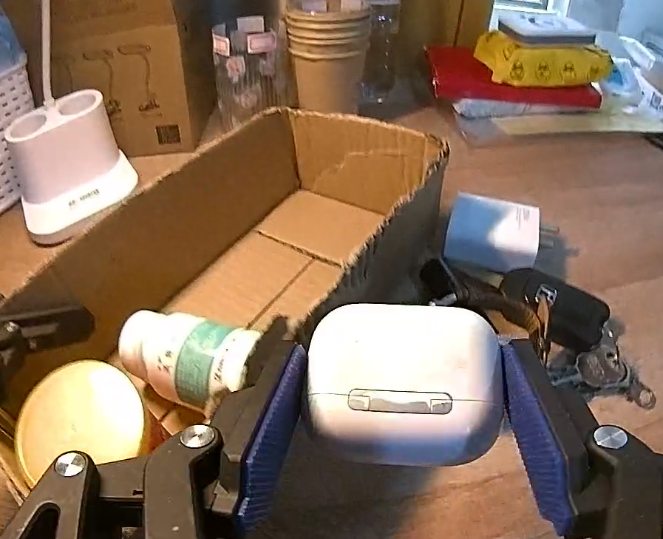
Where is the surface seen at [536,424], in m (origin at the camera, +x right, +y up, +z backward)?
(0.042, -0.034, -0.086)

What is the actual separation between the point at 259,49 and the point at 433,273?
0.722 feet

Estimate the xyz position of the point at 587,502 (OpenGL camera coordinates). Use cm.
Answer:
(4.2, -4.2, -6.2)

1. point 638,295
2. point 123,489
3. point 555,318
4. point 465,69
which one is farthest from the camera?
point 465,69

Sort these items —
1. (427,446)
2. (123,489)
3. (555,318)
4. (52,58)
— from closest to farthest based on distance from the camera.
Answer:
(123,489) → (427,446) → (555,318) → (52,58)

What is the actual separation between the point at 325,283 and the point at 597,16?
7.628 ft

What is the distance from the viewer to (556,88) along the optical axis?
39.4 centimetres

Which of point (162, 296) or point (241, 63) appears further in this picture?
point (241, 63)

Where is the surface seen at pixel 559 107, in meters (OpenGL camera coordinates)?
(0.231, 0.166, -0.404)

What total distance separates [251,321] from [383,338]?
14.9 centimetres

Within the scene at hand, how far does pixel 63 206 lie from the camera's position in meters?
0.316

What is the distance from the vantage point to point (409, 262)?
0.256m

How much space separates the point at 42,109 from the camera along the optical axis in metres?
0.308

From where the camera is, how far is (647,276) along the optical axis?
256mm

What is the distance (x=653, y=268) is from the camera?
261mm

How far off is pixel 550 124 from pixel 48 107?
0.462 m

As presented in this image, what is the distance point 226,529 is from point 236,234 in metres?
0.242

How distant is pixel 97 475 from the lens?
7.6cm

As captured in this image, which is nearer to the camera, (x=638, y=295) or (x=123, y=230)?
(x=123, y=230)

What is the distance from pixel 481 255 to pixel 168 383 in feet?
0.613

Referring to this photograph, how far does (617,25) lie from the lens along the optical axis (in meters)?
1.744

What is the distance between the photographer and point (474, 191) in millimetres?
332
